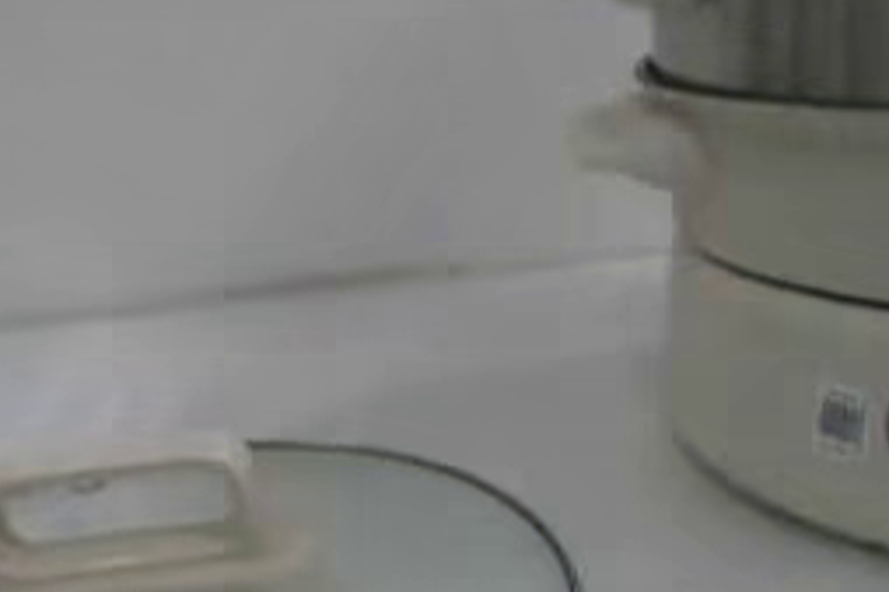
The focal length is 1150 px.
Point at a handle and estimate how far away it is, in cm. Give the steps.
Location: (15, 562)
Endpoints: (103, 448), (118, 573)
Span in pixels = √((118 - 103)² + (573 - 448)²) = 126 px
True span ≈ 4.1 cm
Distance from the camera = focal length × true span / span in pixels = 1150 × 4.1 / 126 = 37.4 cm
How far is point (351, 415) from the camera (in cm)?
54.0
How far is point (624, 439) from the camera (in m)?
0.489
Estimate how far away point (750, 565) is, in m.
0.390
